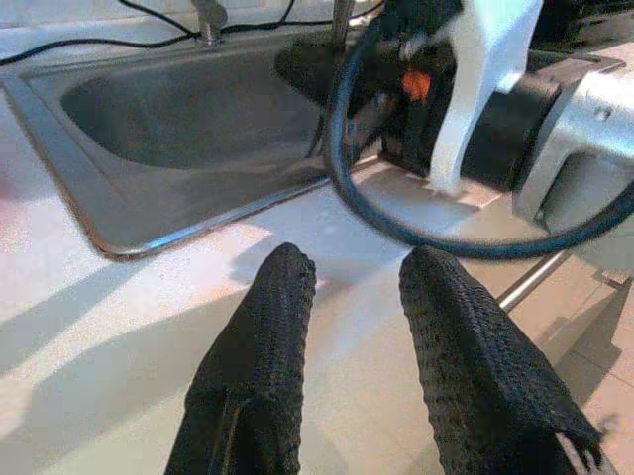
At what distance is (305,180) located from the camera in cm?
20.8

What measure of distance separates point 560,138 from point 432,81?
0.049 metres

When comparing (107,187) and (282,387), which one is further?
(107,187)

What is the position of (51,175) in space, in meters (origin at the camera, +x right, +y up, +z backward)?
(-0.156, 0.038, -0.229)

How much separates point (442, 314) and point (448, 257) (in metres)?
0.019

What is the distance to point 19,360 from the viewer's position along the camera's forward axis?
12.8 centimetres

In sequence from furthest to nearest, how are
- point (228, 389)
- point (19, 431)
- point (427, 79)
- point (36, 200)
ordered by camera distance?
point (36, 200) → point (427, 79) → point (19, 431) → point (228, 389)

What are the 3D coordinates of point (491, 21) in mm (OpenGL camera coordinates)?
(51, 66, -120)

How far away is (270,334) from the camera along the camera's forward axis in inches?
2.69

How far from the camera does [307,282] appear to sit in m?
0.090

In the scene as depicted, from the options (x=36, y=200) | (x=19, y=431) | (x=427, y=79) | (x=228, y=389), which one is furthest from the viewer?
(x=36, y=200)

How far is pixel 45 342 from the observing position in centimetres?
13.3

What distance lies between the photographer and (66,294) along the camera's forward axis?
150mm

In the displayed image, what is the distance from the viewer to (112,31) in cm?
49.6

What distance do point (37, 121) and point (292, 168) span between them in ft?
0.740

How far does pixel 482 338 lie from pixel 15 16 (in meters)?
0.593

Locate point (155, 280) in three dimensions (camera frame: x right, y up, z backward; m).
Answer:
(-0.065, -0.016, -0.155)

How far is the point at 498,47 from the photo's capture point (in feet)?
0.413

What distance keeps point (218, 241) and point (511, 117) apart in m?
0.124

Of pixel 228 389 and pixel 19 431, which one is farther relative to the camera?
pixel 19 431

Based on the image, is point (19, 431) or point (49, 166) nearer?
point (19, 431)

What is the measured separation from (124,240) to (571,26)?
56.8 centimetres

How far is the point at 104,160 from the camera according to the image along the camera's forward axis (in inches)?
9.46
